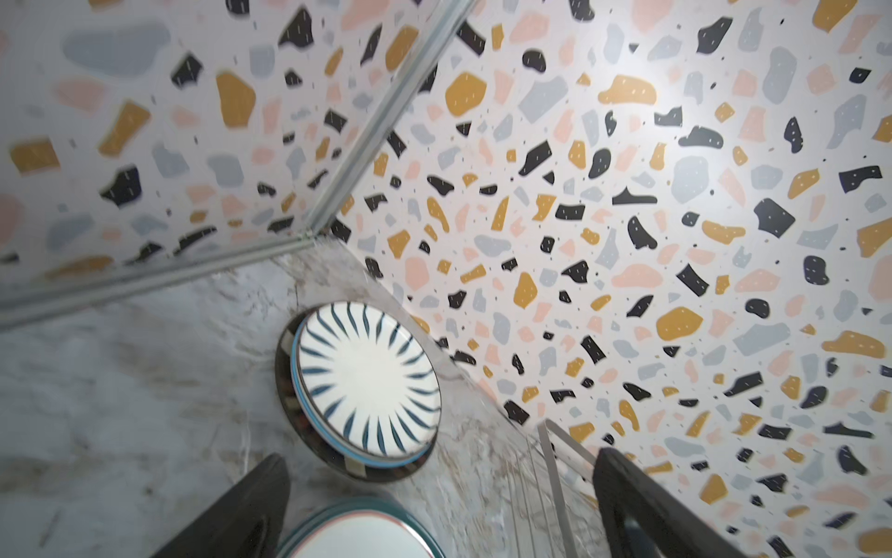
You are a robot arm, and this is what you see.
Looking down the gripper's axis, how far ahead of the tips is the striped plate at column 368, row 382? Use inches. roughly 9.2 inches
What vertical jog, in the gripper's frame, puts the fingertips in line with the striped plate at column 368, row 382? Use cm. 17.2 centimetres down
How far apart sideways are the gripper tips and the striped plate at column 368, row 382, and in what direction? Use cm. 8.4 centimetres left
